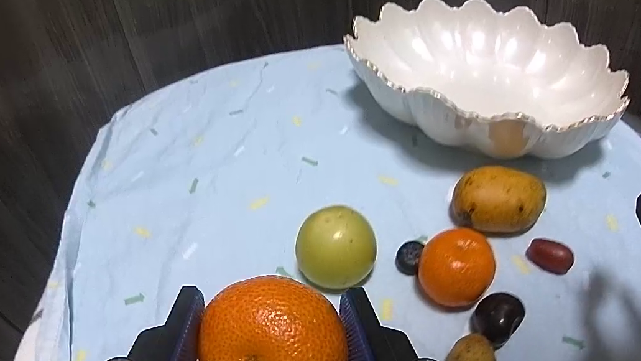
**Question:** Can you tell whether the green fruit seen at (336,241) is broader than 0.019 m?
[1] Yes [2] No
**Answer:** [1]

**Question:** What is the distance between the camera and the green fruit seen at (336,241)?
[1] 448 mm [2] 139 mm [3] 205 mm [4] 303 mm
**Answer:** [3]

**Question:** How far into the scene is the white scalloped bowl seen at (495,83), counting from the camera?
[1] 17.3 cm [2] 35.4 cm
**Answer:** [2]

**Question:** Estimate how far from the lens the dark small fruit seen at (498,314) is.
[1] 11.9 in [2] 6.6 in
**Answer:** [2]

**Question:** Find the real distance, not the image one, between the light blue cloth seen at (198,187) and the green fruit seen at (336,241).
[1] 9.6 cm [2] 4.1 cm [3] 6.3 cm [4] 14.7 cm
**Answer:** [4]

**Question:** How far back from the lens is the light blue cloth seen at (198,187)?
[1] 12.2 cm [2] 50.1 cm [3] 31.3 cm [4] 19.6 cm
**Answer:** [3]

